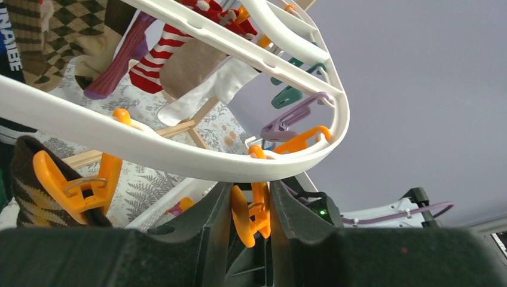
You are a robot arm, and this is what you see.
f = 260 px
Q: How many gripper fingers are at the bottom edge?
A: There are two dark gripper fingers.
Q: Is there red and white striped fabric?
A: Yes, near the top.
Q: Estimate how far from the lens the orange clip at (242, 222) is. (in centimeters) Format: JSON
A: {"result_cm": 13.5}
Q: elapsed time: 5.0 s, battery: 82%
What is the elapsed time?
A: 5.0 s
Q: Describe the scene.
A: A dark gripper reaches toward an orange clip on a curved white plastic hanging rack. Other clips in orange, purple and green hang from the rack, along with socks or similar fabric items, including a striped one. A plain pale grey wall and a leaf-patterned surface are in the background.
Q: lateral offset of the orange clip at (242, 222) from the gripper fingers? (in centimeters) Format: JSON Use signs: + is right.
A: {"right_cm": -0.4}
